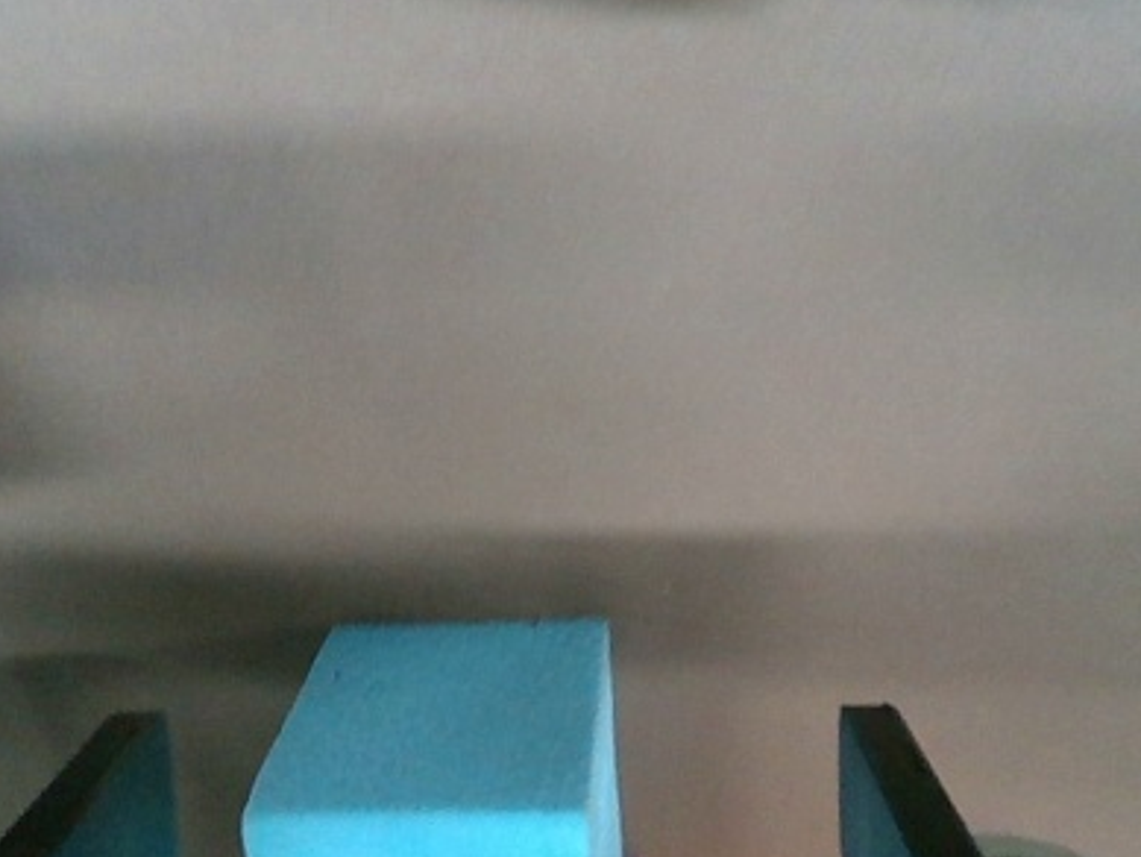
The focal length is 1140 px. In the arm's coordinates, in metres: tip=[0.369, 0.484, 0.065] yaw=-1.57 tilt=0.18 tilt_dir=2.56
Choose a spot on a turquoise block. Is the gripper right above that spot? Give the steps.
Turquoise block: at (438, 808)
Where the gripper would land: (562, 515)
Gap right in the picture ~ -0.013 m
Gap up in the picture ~ -0.021 m
Picture right, in the arm's axes = (cos(yaw), sin(yaw)) = (cos(-1.57), sin(-1.57)) = (0.001, -1.000)
Picture up, in the arm's axes = (-sin(yaw), cos(yaw)) = (1.000, 0.001)
Move = gap right * picture right + gap up * picture up = -0.013 * (0.001, -1.000) + (-0.021) * (1.000, 0.001) = (-0.021, 0.013) m
Goal = tip + move = (0.369, 0.484) + (-0.021, 0.013) = (0.348, 0.497) m
Length of the move = sqrt((-0.021)**2 + 0.013**2) = 0.025 m
Lined up (within 0.02 m)? 0.025 >= 0.02, so no
